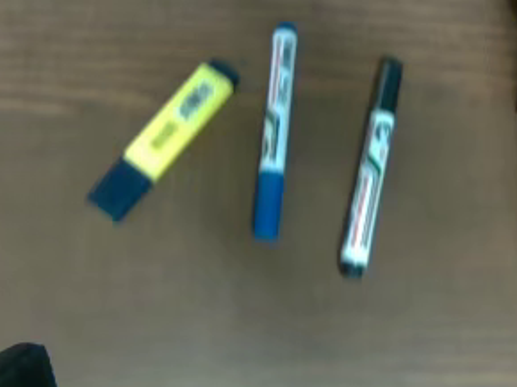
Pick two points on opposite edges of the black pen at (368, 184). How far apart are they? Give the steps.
Real size: about 13.9 cm
Endpoints: (350, 277), (394, 59)
Size in the image = sqrt((394 - 350)^2 + (277 - 59)^2) = 222 px
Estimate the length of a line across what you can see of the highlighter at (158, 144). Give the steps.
Real size: about 11.5 cm
Endpoints: (102, 209), (227, 65)
Size in the image = sqrt((227 - 102)^2 + (209 - 65)^2) = 191 px
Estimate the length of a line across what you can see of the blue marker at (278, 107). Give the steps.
Real size: about 13.8 cm
Endpoints: (264, 239), (288, 23)
Size in the image = sqrt((288 - 264)^2 + (239 - 23)^2) = 217 px
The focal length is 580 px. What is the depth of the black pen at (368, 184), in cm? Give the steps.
Depth = focal length * real size / size in the image = 580 * 13.9 / 222 = 36.3 cm
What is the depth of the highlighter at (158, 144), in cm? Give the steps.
Depth = focal length * real size / size in the image = 580 * 11.5 / 191 = 34.9 cm
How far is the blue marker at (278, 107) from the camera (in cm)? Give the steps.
Depth = focal length * real size / size in the image = 580 * 13.8 / 217 = 36.9 cm
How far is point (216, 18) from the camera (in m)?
0.386
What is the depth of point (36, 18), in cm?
38.1
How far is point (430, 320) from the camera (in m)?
0.334
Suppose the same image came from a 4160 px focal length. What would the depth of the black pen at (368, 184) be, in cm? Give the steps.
Depth = focal length * real size / size in the image = 4160 * 13.9 / 222 = 260.5 cm
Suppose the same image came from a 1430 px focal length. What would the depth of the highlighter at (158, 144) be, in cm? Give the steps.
Depth = focal length * real size / size in the image = 1430 * 11.5 / 191 = 86.1 cm
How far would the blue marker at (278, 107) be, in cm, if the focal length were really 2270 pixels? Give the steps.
Depth = focal length * real size / size in the image = 2270 * 13.8 / 217 = 144.4 cm
